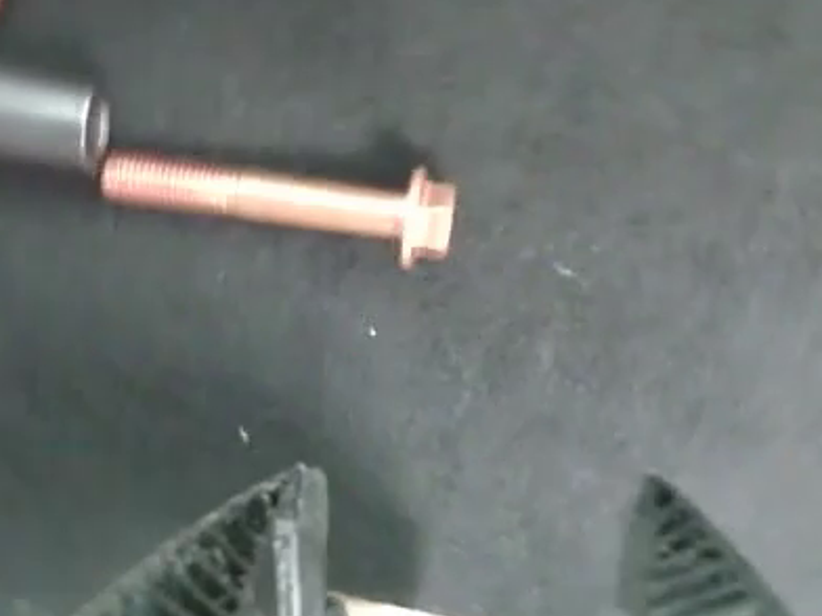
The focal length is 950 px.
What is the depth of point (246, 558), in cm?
11.4
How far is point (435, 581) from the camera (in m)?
0.244
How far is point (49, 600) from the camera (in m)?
0.251
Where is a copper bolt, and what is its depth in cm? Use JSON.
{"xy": [143, 181], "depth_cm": 21.0}
